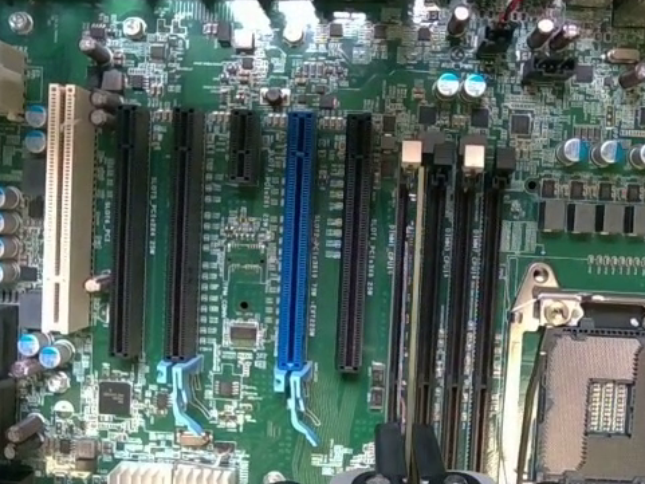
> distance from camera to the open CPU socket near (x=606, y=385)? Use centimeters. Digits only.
18.3
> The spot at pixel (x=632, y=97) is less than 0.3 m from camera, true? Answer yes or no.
Yes.
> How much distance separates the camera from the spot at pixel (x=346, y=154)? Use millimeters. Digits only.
184
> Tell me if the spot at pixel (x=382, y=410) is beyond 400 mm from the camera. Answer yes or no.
No.
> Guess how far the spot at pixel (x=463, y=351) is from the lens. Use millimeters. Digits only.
188
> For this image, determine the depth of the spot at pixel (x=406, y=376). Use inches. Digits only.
7.5
